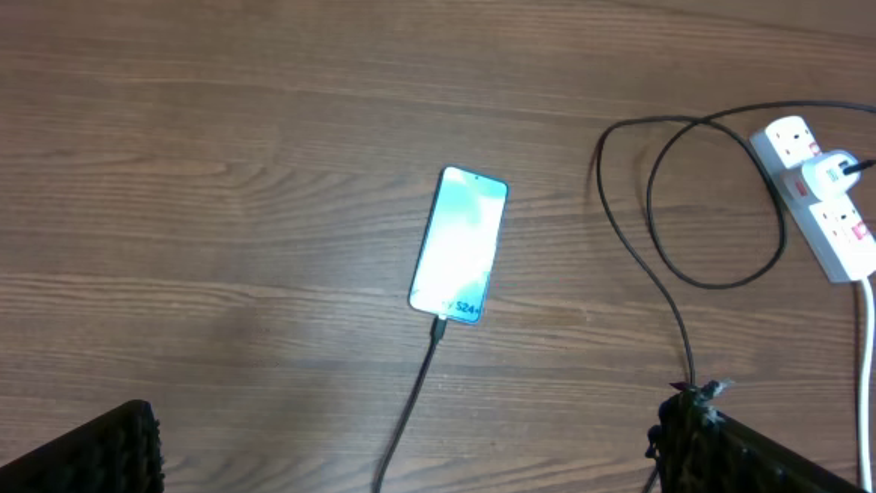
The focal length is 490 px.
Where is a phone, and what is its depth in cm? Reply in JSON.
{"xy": [448, 290], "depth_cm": 50.4}
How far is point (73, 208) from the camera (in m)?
0.471
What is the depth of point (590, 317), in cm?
53.1
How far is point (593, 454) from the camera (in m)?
0.505
